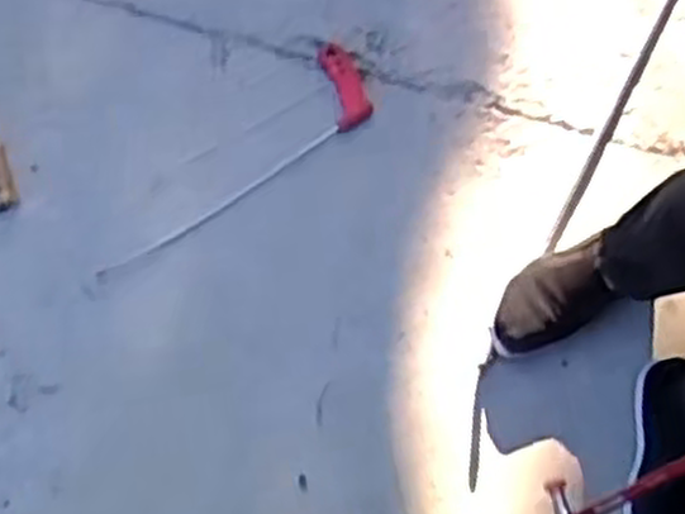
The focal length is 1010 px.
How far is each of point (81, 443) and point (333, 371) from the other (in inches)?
11.70

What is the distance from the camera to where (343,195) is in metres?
1.27

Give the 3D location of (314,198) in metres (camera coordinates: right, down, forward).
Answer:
(-0.034, -0.074, 1.266)

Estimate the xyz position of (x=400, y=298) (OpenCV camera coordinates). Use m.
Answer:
(0.072, 0.051, 1.237)

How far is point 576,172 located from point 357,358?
376 mm

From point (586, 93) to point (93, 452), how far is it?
76.7cm

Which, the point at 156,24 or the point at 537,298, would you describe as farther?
the point at 156,24

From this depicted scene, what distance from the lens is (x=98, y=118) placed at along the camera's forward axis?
4.293 feet

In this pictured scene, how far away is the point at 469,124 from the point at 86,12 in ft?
1.74

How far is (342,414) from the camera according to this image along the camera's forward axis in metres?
1.19

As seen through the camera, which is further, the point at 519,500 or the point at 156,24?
the point at 156,24

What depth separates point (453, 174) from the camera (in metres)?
1.29

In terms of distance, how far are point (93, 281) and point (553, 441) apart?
1.919 ft

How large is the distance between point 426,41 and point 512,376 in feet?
1.53

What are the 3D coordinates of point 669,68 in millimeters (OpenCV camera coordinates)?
(444, -256, 1344)

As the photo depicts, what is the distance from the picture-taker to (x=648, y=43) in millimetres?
1349

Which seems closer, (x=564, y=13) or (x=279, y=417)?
(x=279, y=417)

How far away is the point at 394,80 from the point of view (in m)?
1.32

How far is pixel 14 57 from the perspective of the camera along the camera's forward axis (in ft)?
4.39

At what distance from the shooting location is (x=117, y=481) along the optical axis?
1.15 metres

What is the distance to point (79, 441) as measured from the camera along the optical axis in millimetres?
1167
